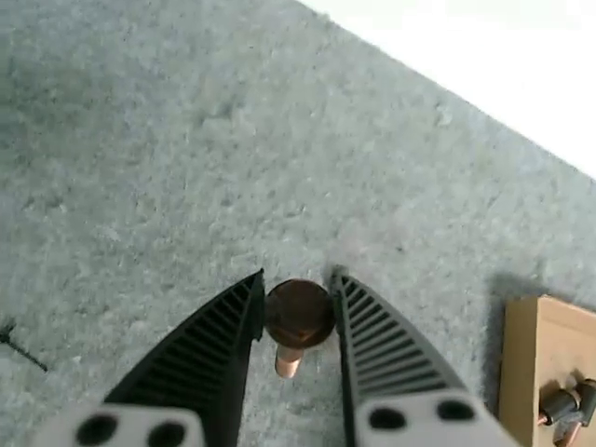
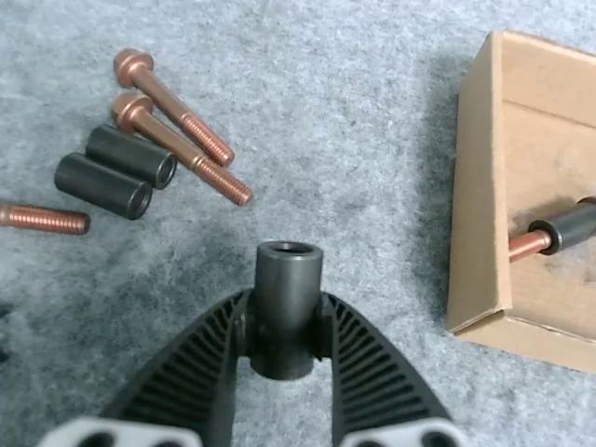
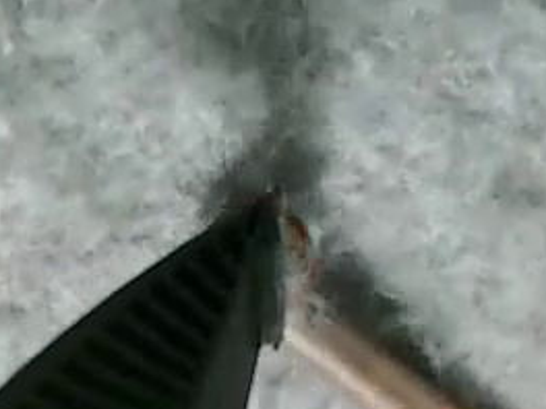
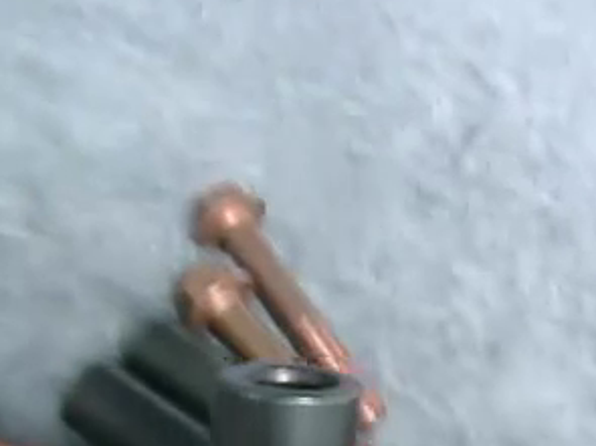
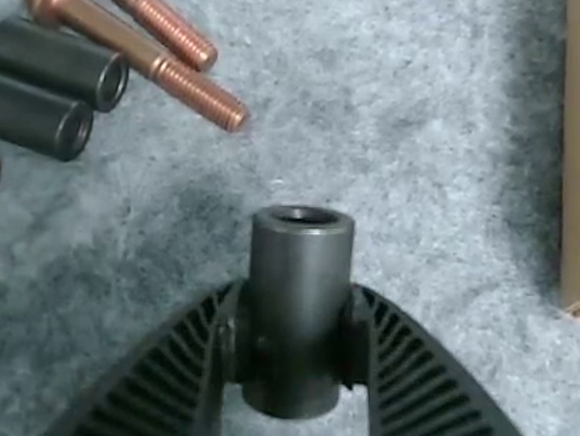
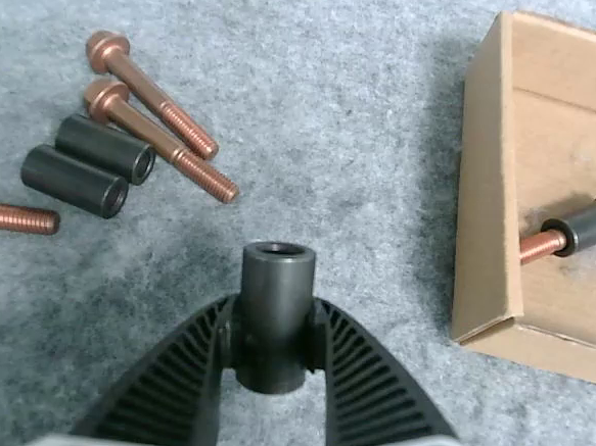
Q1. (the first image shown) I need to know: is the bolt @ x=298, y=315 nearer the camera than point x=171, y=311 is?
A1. Yes

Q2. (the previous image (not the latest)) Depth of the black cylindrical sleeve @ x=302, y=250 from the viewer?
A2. The distance between the lens and the black cylindrical sleeve @ x=302, y=250 is 11.8 cm.

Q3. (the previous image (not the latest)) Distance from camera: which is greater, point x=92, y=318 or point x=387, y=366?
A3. For point x=92, y=318 versus point x=387, y=366, the deeper object is point x=92, y=318.

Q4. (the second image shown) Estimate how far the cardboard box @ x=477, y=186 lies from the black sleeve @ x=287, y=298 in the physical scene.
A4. Taking depth into account, the black sleeve @ x=287, y=298 and the cardboard box @ x=477, y=186 are 10.8 cm apart.

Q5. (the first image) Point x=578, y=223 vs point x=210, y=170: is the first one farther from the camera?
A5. Yes

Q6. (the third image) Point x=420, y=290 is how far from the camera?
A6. The camera is separated from point x=420, y=290 by 13.9 cm.

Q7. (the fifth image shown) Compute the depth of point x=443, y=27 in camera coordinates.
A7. The distance between the lens and point x=443, y=27 is 20.4 cm.

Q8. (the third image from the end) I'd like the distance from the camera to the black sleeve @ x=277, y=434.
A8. In camera coordinates, the black sleeve @ x=277, y=434 has a depth of 11.3 cm.

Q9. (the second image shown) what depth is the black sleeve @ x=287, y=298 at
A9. The black sleeve @ x=287, y=298 lies at roughly 11.7 cm from the camera.

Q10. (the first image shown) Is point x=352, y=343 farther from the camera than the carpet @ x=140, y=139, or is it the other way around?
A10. Between point x=352, y=343 and the carpet @ x=140, y=139, the one lying at greater depth is the carpet @ x=140, y=139.

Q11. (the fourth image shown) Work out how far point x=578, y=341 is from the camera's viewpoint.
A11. The depth at point x=578, y=341 is 24.2 cm.

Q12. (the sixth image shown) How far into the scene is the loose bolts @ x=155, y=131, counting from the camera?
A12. Along the camera's viewing axis, the loose bolts @ x=155, y=131 are 18.6 cm out.

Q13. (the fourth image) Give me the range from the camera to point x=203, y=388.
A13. Relative to the camera, point x=203, y=388 sits at a depth of 19.4 cm.

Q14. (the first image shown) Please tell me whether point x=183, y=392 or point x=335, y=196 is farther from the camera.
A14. Comparing point x=335, y=196 and point x=183, y=392, the more distant object is point x=335, y=196.

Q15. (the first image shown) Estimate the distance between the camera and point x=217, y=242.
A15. The z-distance from the camera to point x=217, y=242 is 33.6 cm.

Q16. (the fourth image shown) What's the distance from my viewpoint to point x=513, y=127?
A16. Seen from the camera, point x=513, y=127 lies at a depth of 29.9 cm.

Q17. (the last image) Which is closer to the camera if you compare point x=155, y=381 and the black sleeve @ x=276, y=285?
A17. Checking point x=155, y=381 against the black sleeve @ x=276, y=285, the one with less depth is point x=155, y=381.

